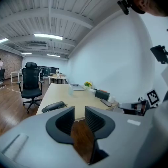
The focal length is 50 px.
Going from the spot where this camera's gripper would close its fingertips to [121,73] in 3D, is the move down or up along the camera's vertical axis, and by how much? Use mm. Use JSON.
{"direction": "up", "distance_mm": 205}

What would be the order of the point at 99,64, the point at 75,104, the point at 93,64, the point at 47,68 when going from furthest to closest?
1. the point at 47,68
2. the point at 93,64
3. the point at 99,64
4. the point at 75,104

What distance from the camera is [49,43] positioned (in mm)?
2441

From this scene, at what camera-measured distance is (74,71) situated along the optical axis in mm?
2664

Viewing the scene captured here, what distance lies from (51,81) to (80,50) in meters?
3.376

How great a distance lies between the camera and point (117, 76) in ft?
2.439

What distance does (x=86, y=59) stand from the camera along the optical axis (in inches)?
63.97

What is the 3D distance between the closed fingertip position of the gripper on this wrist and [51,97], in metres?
0.557

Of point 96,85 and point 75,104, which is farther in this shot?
point 96,85

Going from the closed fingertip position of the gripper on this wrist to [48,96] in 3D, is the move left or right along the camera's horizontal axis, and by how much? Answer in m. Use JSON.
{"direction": "left", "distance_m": 0.433}

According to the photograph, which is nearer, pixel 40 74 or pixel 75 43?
pixel 75 43

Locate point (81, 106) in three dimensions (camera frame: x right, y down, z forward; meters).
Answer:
(-0.029, 0.232, 0.477)

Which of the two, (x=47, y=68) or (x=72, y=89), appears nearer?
(x=72, y=89)

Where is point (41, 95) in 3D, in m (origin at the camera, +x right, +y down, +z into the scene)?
(-1.699, 0.474, 1.587)

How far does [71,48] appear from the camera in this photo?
3508 millimetres

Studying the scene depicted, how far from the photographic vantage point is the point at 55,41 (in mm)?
1911

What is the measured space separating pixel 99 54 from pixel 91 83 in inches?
30.43

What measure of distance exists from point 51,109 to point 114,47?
1285mm

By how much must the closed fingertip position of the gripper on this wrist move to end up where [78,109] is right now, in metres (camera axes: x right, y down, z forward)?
(-0.043, 0.186, 0.325)

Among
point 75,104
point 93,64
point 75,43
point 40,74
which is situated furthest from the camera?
point 40,74

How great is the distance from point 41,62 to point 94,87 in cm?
533.2

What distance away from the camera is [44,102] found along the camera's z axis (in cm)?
39.0

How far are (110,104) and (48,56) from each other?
572.2 cm

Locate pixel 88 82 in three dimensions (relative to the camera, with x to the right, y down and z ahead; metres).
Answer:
(0.097, -0.025, 1.081)

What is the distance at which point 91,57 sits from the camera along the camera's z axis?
4.626 ft

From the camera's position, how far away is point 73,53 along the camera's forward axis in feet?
10.245

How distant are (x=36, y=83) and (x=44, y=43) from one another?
3.472 metres
